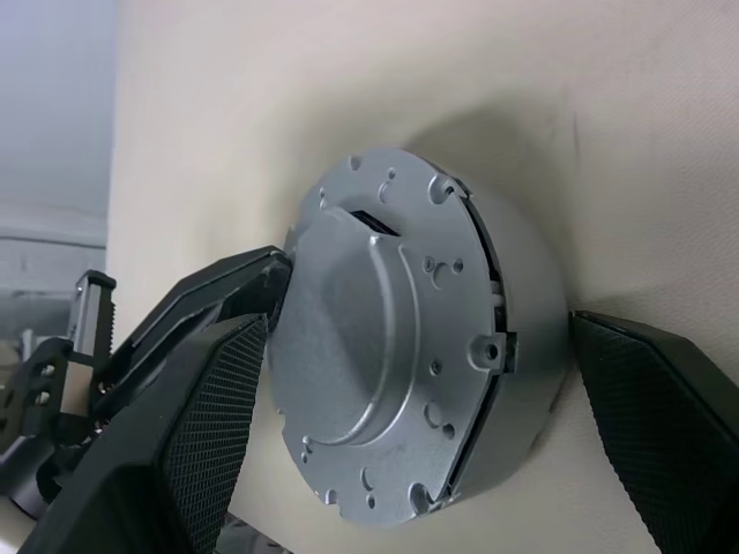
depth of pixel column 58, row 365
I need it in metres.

0.151 m

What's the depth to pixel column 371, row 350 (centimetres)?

9.7 cm

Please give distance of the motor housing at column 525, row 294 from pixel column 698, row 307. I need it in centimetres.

3.6 cm

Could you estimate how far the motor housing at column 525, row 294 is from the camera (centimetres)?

8.7 cm

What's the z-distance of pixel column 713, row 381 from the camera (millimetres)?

65 mm

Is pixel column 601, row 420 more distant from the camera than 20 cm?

no

